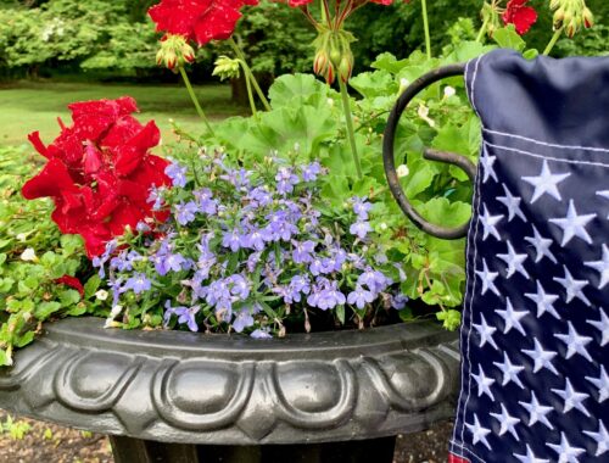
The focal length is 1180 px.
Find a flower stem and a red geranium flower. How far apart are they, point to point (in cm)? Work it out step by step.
Flower stem: at (350, 127), depth: about 81.7 cm
Red geranium flower: at (100, 172), depth: about 82.8 cm
Offset in the image plane: about 17.7 cm
Depth offset = 82.8 - 81.7 = 1.1 cm
Distance = sqrt(offset in the image plane^2 + depth offset^2) = sqrt(17.7^2 + 1.1^2) = 17.7 cm
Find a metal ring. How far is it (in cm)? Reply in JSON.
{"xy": [425, 155], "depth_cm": 70.1}
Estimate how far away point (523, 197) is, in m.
0.62
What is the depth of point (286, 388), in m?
0.71
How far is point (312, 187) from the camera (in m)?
0.82
